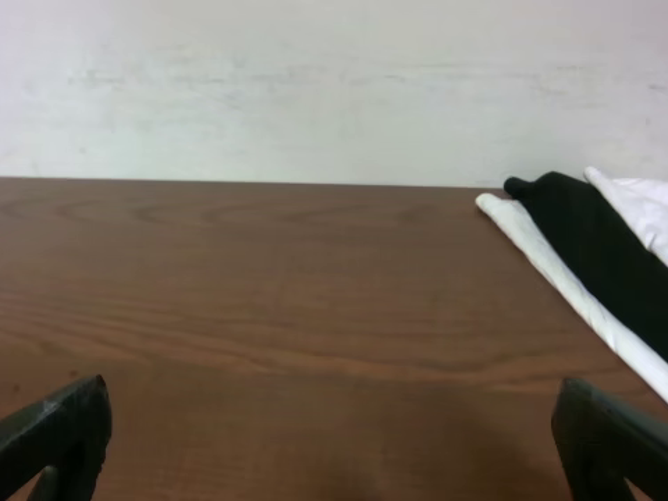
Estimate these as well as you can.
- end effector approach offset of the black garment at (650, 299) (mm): 237
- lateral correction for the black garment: right
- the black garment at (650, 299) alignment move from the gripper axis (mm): right 254 / down 114
